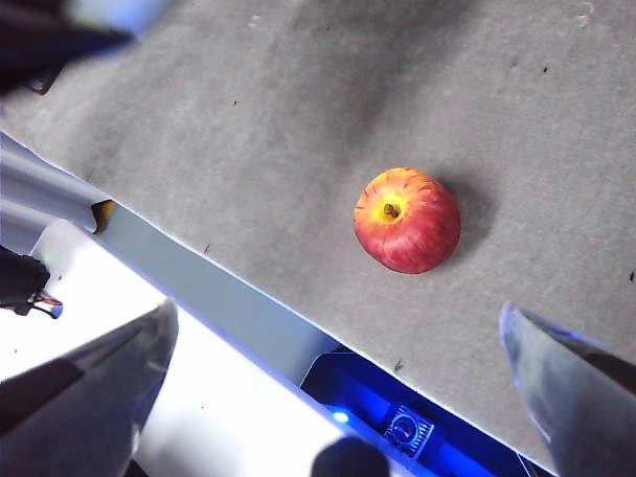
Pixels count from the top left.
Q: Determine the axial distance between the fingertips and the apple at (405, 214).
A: 6.6 in ahead.
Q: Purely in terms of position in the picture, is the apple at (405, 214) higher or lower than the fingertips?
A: The apple at (405, 214) is higher in the picture.
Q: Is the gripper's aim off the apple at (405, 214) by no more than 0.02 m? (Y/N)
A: N.
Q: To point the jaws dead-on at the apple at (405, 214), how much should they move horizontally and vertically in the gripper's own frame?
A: It's 1.6 in to the right and 1.2 in down.
